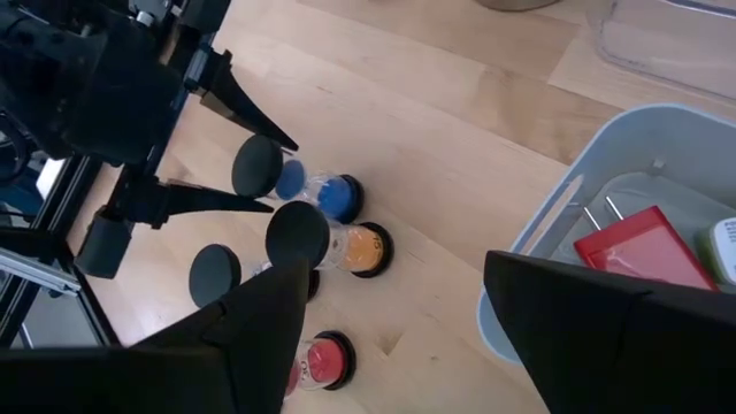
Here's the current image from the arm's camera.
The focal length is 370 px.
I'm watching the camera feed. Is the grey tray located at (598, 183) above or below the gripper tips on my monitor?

Above

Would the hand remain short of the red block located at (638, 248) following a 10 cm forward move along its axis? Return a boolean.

False

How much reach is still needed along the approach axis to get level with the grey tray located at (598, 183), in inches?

4.7 in

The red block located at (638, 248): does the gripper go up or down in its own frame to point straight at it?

Down

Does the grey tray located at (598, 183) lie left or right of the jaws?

Right

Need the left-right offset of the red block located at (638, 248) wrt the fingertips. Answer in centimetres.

13.4 cm right

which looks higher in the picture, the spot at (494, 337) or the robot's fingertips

The robot's fingertips

